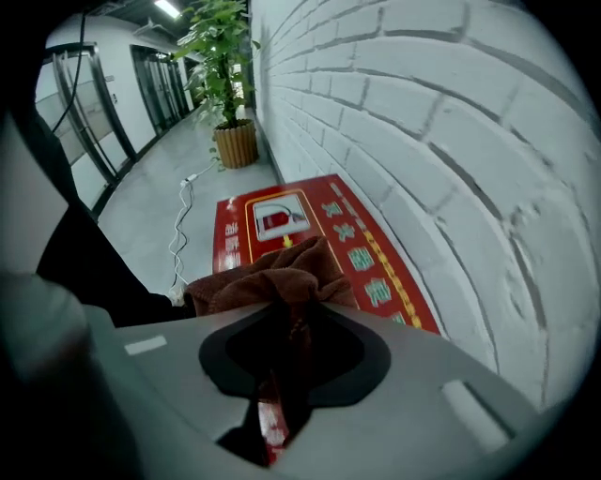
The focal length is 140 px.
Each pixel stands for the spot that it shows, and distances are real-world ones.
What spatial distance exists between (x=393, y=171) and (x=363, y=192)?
0.074m

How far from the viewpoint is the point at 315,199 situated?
6.82 inches

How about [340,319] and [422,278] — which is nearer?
[340,319]

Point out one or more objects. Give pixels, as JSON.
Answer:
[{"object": "cloth", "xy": [282, 277]}]

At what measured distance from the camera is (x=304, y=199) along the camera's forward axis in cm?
17.4

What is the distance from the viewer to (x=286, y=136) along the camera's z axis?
589 millimetres

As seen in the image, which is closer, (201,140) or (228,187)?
(228,187)

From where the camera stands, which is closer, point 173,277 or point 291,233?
point 291,233

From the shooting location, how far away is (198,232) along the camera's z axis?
2.649ft

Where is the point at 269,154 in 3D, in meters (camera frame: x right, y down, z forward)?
(-0.287, -0.751, 1.159)

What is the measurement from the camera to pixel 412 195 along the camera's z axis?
14.5 centimetres

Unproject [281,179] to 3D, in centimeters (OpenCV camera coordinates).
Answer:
(-13.4, -39.4, 92.0)

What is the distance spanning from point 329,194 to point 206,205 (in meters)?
1.067

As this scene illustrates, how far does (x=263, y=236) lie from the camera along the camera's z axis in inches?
5.78

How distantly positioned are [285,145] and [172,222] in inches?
38.84

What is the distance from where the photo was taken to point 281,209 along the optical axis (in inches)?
6.55

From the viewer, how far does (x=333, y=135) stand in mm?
263

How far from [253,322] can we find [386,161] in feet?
0.764
